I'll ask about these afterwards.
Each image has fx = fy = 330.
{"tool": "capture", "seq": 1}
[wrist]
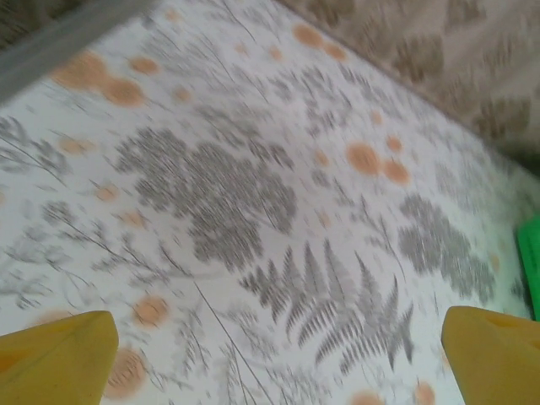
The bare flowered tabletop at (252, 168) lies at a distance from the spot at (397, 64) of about 29.4 cm.
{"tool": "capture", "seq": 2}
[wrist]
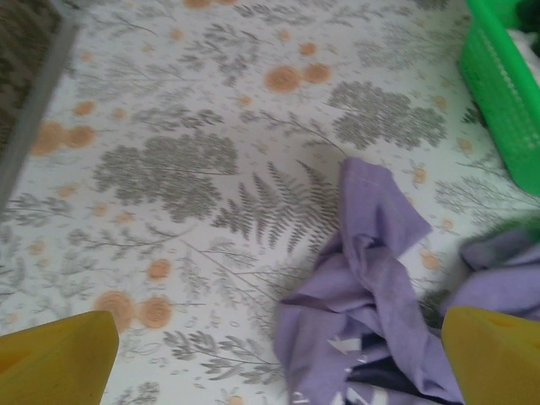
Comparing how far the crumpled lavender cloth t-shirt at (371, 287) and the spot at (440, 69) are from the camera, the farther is the spot at (440, 69).
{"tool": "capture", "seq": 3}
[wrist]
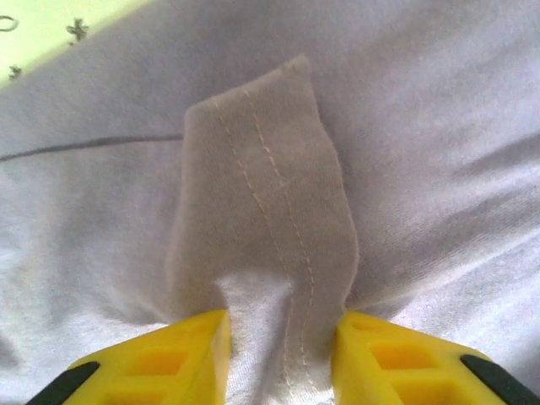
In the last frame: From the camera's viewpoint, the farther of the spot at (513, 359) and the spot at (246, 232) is the spot at (513, 359).
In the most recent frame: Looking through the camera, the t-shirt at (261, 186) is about 8.1 cm away.
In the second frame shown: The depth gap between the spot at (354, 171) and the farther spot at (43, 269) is 4.8 cm.
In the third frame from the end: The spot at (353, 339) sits 25.9 cm from the camera.
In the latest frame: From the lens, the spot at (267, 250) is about 8.4 cm away.
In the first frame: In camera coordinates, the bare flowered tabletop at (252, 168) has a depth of 29.7 cm.
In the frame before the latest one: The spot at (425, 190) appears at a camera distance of 32.8 cm.
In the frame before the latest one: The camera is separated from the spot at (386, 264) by 25.2 cm.
